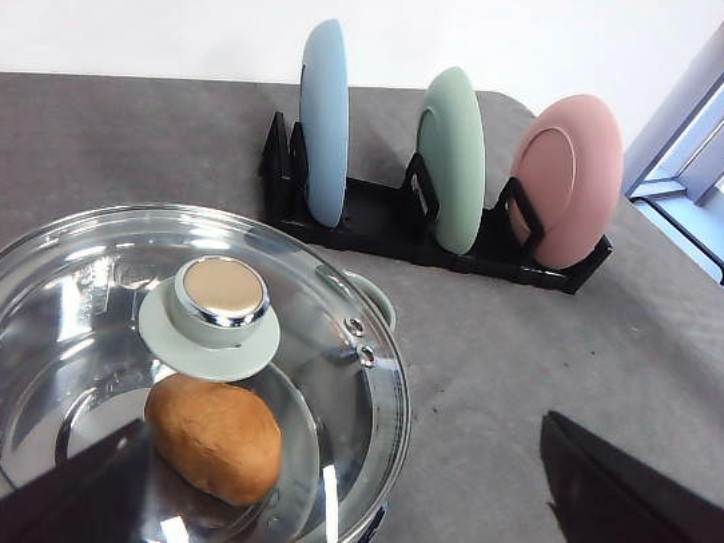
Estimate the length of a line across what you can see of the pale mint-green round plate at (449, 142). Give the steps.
Real size ≈ 19.3 cm
Opposite edges: (442, 72), (460, 253)
Size in the image = √((460 - 442)² + (253 - 72)²) = 182 px
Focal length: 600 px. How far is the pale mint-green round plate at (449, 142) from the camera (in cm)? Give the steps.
Depth = focal length × real size / size in the image = 600 × 19.3 / 182 = 63.6 cm
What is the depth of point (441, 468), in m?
0.51
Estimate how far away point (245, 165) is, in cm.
71.5
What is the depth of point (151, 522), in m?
0.37
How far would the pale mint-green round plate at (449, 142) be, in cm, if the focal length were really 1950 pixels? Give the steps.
Depth = focal length × real size / size in the image = 1950 × 19.3 / 182 = 206.8 cm
